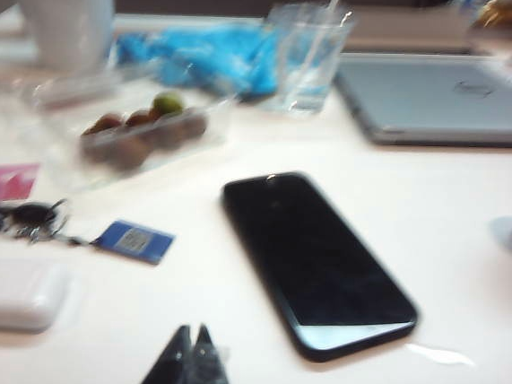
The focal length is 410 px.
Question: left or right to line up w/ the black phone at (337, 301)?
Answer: right

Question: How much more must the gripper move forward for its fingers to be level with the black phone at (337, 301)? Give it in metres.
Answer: approximately 0.119 metres

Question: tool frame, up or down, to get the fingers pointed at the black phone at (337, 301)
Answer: down

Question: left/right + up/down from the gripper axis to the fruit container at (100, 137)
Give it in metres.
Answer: left by 0.095 metres, down by 0.046 metres

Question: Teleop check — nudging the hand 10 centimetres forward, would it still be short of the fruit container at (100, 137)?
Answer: yes

